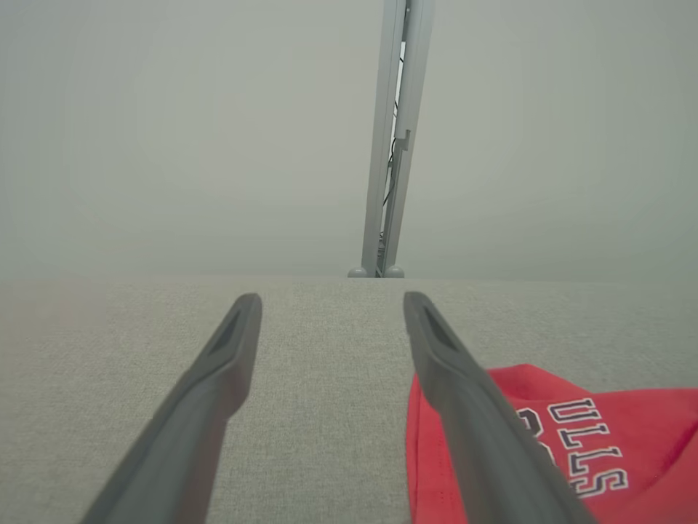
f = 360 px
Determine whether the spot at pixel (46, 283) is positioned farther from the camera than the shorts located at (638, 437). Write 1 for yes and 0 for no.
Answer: 1
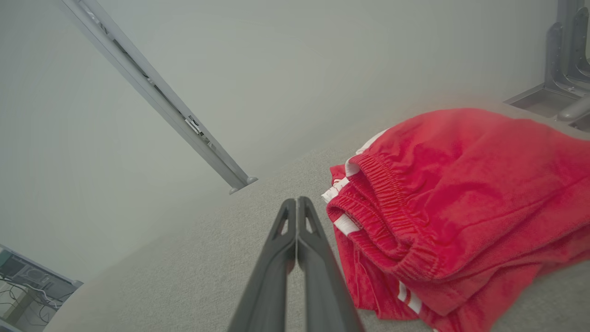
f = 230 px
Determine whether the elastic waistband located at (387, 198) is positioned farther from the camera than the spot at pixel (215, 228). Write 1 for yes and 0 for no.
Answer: 0
